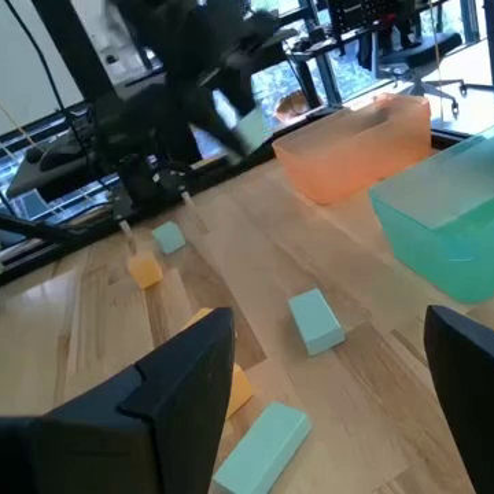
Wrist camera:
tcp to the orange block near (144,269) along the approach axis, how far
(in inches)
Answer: about 15.0in
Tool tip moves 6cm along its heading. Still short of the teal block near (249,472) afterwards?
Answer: yep
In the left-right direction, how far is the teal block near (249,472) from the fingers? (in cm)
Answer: left by 3.6cm
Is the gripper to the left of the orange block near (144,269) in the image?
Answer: nope
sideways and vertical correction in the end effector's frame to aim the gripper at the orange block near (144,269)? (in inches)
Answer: left by 7.2in, down by 5.9in
